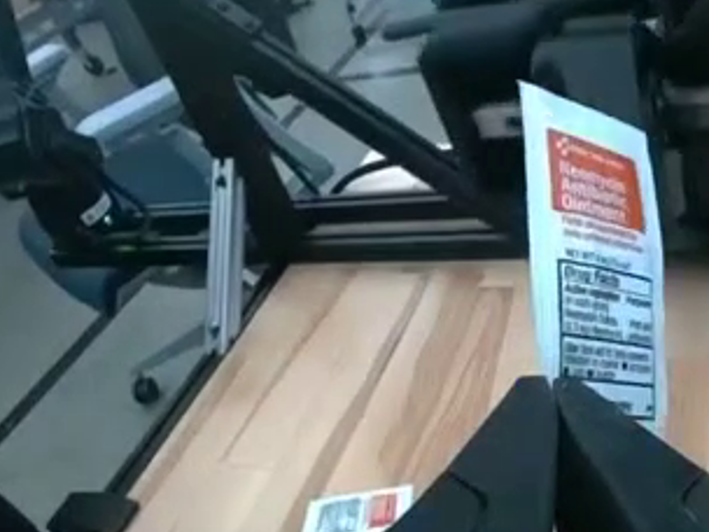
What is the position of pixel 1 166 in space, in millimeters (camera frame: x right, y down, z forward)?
(-304, -86, 722)

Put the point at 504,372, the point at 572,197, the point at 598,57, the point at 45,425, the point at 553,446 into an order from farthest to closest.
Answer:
the point at 45,425 → the point at 504,372 → the point at 598,57 → the point at 572,197 → the point at 553,446

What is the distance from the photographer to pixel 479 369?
0.489 meters

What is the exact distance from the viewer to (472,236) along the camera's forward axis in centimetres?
58.4

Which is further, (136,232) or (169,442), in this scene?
(136,232)

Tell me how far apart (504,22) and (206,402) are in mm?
421

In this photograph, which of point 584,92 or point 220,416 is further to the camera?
point 220,416

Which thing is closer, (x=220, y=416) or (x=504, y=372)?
(x=504, y=372)

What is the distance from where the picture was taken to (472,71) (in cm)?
20.9

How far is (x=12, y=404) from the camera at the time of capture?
2.241 m

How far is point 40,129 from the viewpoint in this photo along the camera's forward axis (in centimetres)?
73.2

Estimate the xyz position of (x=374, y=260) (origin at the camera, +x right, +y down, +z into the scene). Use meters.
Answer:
(0.018, -0.005, 0.630)

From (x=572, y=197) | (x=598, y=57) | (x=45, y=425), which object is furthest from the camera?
(x=45, y=425)

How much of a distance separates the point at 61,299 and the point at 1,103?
203.0cm

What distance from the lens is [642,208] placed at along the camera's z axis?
126 mm

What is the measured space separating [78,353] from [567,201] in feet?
7.652

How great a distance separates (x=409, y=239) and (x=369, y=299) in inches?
2.41

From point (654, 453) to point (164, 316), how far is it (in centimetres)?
229.1

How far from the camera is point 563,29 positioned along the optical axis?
19.3cm

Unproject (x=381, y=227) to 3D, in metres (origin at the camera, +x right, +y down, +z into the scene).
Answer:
(0.025, -0.032, 0.640)

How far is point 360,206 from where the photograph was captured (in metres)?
0.656

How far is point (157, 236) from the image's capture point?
2.497ft

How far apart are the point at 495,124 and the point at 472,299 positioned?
336 millimetres
